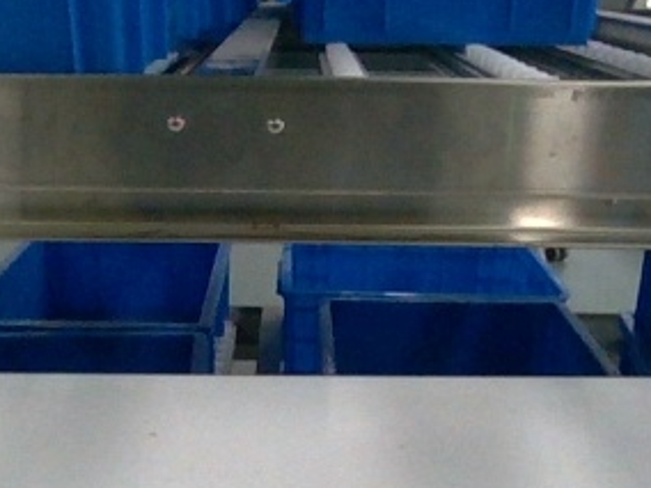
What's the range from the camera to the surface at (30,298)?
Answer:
From the viewpoint of this photo, the surface at (30,298) is 146.5 centimeters away.
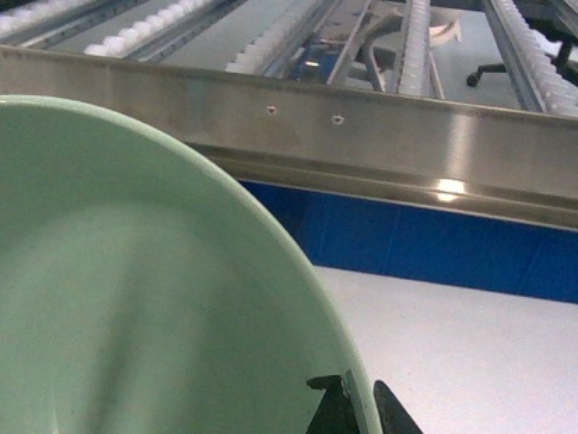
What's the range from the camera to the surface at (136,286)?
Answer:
From the viewpoint of this photo, the surface at (136,286) is 12.3 centimeters away.
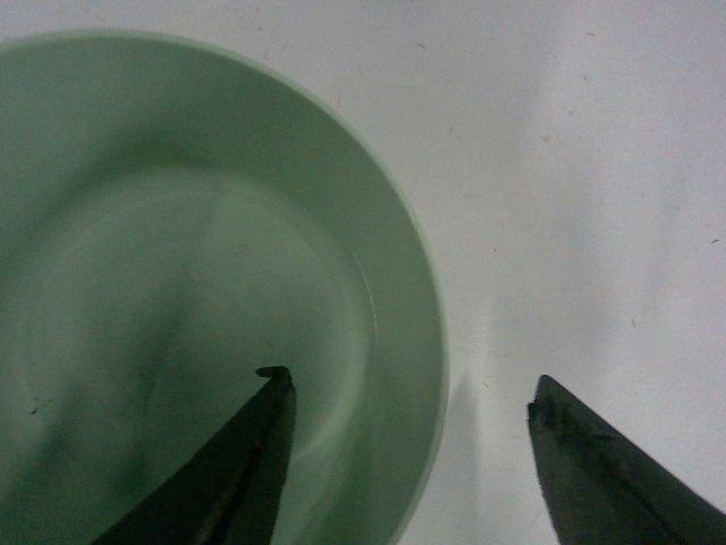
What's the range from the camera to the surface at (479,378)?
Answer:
From the viewpoint of this photo, the surface at (479,378) is 13.2 centimeters away.
